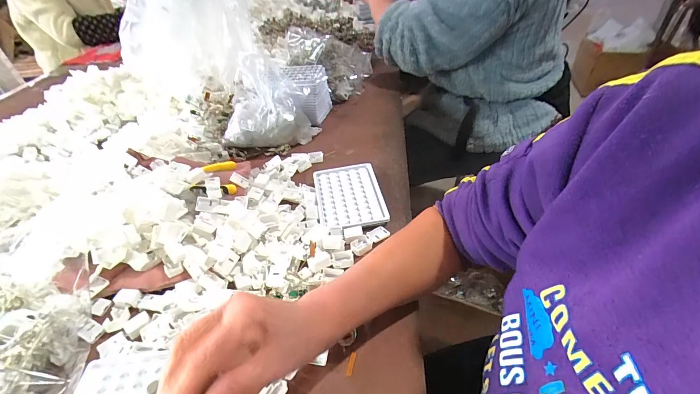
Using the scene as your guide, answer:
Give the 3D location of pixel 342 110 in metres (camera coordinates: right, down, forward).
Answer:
(-0.016, -0.194, 0.748)

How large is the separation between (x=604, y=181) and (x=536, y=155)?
62 mm

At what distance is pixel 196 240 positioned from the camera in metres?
0.41

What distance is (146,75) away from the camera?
0.77 metres

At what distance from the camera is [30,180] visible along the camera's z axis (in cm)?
54.2

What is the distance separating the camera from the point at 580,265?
21.7 cm

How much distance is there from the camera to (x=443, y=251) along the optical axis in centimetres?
34.8

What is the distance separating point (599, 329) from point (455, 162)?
0.76m

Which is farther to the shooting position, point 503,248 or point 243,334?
point 503,248

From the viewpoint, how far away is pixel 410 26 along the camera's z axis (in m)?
0.77

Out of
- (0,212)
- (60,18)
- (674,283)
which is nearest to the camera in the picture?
(674,283)

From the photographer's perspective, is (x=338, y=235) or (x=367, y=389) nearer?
(x=367, y=389)

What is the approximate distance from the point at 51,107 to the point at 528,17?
109.4cm

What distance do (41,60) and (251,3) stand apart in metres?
1.05

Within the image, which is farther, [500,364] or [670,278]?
[500,364]

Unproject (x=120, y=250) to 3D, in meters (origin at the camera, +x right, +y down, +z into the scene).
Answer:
(-0.267, 0.062, 0.390)

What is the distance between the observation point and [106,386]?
311 mm

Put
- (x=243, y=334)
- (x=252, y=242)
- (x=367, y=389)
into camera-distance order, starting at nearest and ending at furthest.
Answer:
(x=243, y=334) < (x=367, y=389) < (x=252, y=242)

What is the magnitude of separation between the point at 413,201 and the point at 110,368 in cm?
137.9

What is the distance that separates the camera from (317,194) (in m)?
0.51

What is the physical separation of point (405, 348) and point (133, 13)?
81.7 centimetres

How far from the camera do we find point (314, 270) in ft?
1.31

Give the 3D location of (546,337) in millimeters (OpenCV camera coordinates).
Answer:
(134, 95, 228)
